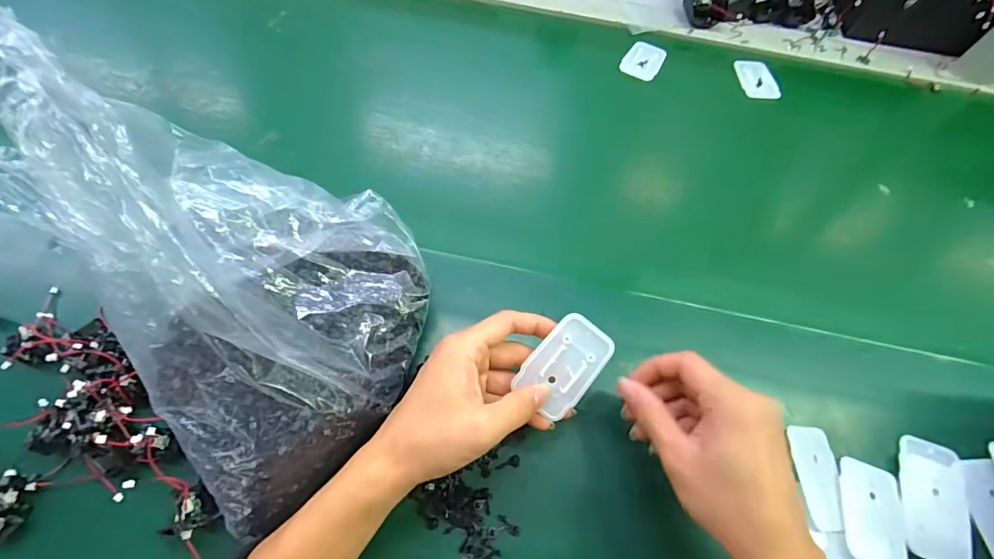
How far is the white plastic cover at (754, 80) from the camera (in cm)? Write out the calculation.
Opposite edges: (734, 62), (780, 97)
Actual size ≈ 7.1 cm
Size in pixels = √((780 − 734)² + (97 − 62)²) = 58 px
Focal length ≈ 440 px
Distance from the camera = focal length × actual size / size in pixels = 440 × 7.1 / 58 = 53.9 cm
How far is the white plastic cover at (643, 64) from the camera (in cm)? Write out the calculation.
Opposite edges: (626, 53), (660, 68)
Actual size ≈ 4.7 cm
Size in pixels = √((660 − 626)² + (68 − 53)²) = 37 px
Distance from the camera = focal length × actual size / size in pixels = 440 × 4.7 / 37 = 55.9 cm
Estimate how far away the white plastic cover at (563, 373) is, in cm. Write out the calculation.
Opposite edges: (606, 334), (539, 414)
Actual size ≈ 7.0 cm
Size in pixels = √((606 − 539)² + (414 − 334)²) = 104 px
Distance from the camera = focal length × actual size / size in pixels = 440 × 7.0 / 104 = 29.6 cm
